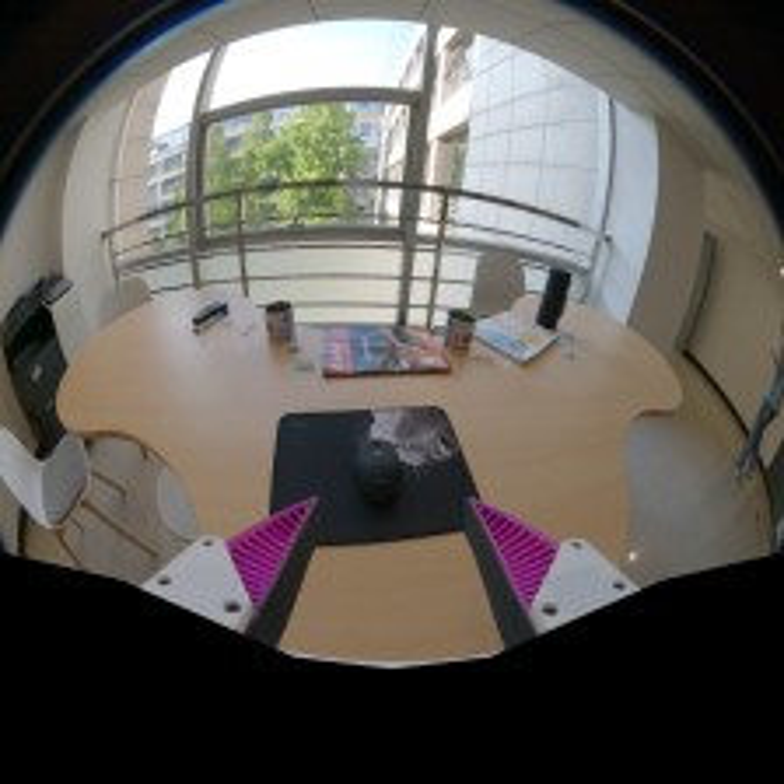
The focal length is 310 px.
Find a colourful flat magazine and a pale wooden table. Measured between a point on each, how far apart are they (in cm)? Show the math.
Colourful flat magazine: pixel (383, 348), depth ≈ 71.3 cm
Pale wooden table: pixel (211, 414), depth ≈ 50.1 cm
Offset across the image ≈ 34.8 cm
Depth offset = 71.3 - 50.1 = 21.2 cm
Straight-line distance = √(offset across the image² + depth offset²) = √(34.8² + 21.2²) = 40.7 cm
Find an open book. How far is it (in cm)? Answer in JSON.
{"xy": [519, 341], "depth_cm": 79.5}
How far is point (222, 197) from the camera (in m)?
1.421
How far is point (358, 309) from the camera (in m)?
2.112
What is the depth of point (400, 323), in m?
2.202
